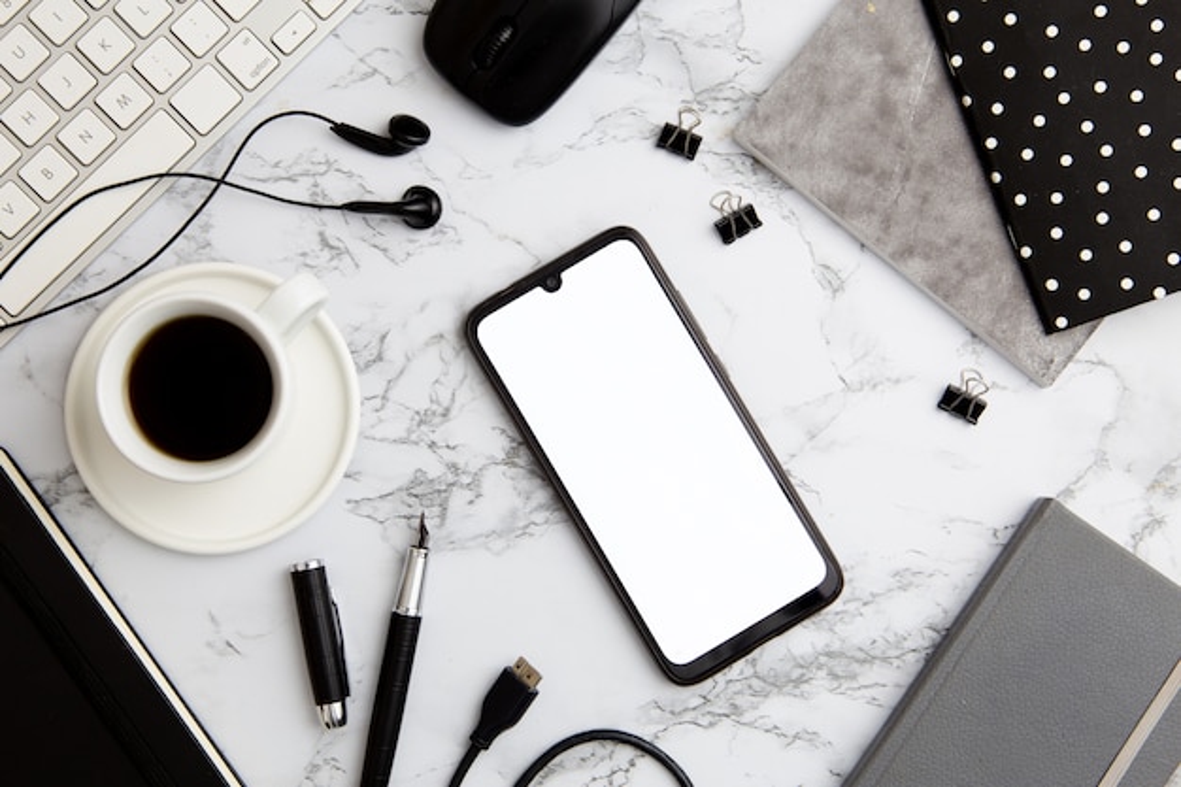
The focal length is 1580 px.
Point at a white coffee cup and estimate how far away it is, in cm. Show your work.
Pixel: (200, 378)
Edges: (114, 444), (323, 287)
Apparent span = sqrt((323 - 114)**2 + (444 - 287)**2) = 261 px
Physical span ~ 8.9 cm
Depth = focal length * physical span / apparent span = 1580 * 8.9 / 261 = 53.9 cm
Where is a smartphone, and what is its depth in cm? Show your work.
Pixel: (655, 453)
Edges: (542, 268), (765, 638)
Apparent span = sqrt((765 - 542)**2 + (638 - 268)**2) = 432 px
Physical span ~ 16.2 cm
Depth = focal length * physical span / apparent span = 1580 * 16.2 / 432 = 59.2 cm
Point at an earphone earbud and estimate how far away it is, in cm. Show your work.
Pixel: (387, 144)
Edges: (332, 133), (429, 134)
Apparent span = sqrt((429 - 332)**2 + (134 - 133)**2) = 97 px
Physical span ~ 3.5 cm
Depth = focal length * physical span / apparent span = 1580 * 3.5 / 97 = 57.0 cm
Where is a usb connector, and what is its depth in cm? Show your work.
Pixel: (506, 703)
Edges: (478, 746), (531, 665)
Apparent span = sqrt((531 - 478)**2 + (746 - 665)**2) = 97 px
Physical span ~ 3.6 cm
Depth = focal length * physical span / apparent span = 1580 * 3.6 / 97 = 58.6 cm
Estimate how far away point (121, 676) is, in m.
0.548
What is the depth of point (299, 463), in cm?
57.1
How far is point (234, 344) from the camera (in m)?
0.537
